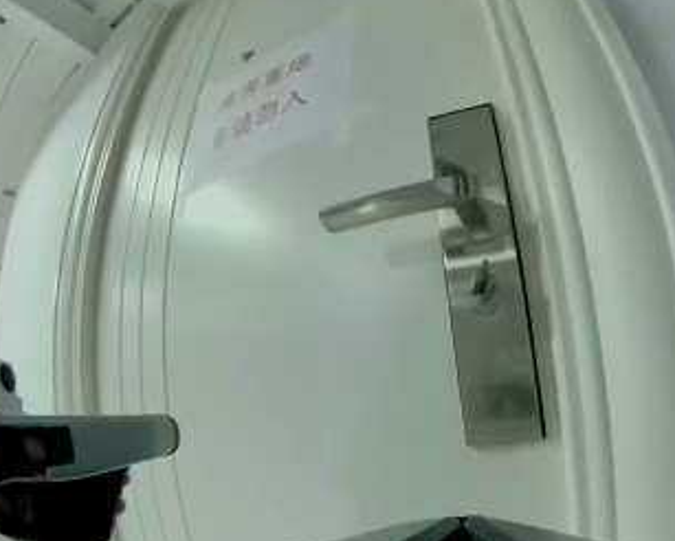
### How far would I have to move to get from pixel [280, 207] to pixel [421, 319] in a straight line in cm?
23.4 centimeters

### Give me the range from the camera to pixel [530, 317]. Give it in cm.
23.8 centimeters

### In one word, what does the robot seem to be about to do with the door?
Opening

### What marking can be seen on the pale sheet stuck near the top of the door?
It has two lines of reddish Chinese characters.

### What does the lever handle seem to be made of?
Shiny silvery metal

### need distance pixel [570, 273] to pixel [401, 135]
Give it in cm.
24.2 centimeters

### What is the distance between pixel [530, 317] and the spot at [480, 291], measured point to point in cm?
4.9 centimeters

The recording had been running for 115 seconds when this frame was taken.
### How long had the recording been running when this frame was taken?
It had been running for 115 seconds.

